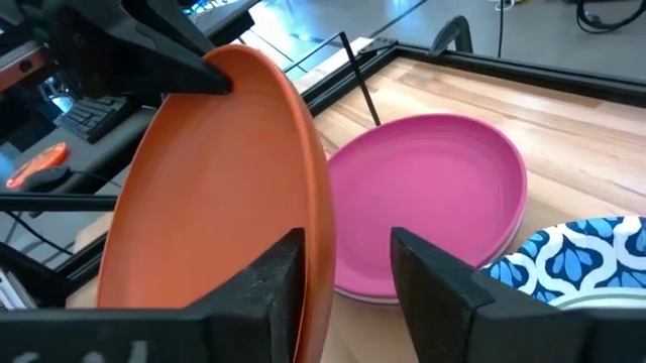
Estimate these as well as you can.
**Question:** Measure the sideways offset of the magenta plate located at (429, 176) from the jaws. Report lengths in mm. Tell me briefly.
**Answer:** From here, 91 millimetres right.

**Question:** how much do we translate the arm in the plane at right angles to the fingers to target the round blue-and-white patterned plate located at (581, 256)
Report lengths in mm. Tell me briefly.
**Answer:** Go 145 millimetres right and 52 millimetres down.

**Question:** In this image, how far are the gripper's fingertips from the orange plate located at (227, 186) in mm? Tell me briefly.
**Answer:** I'd put it at 97 millimetres.

**Question:** How far forward of the tool tip is the magenta plate located at (429, 176), along the tool axis in mm? Tell me briefly.
**Answer:** 191 millimetres or so.

**Question:** In the direction the fingers point, how far is the round blue-and-white patterned plate located at (581, 256) ahead of the jaws in mm? Tell me briefly.
**Answer:** I'd say 68 millimetres.

